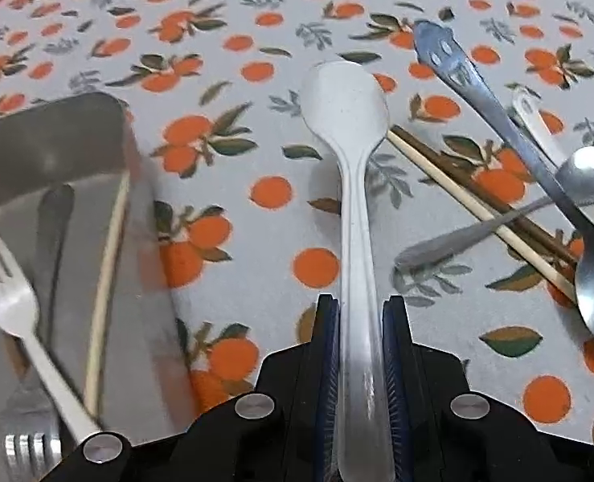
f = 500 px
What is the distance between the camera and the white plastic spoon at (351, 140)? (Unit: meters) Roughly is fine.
0.16 meters

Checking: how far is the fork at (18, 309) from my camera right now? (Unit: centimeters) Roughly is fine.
20 centimeters

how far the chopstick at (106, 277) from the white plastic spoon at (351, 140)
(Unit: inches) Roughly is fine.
5 inches

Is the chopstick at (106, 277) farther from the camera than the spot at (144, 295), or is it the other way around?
the chopstick at (106, 277)

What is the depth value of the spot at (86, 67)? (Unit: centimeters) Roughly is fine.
32 centimeters

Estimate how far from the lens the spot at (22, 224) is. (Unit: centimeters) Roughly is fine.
24 centimeters

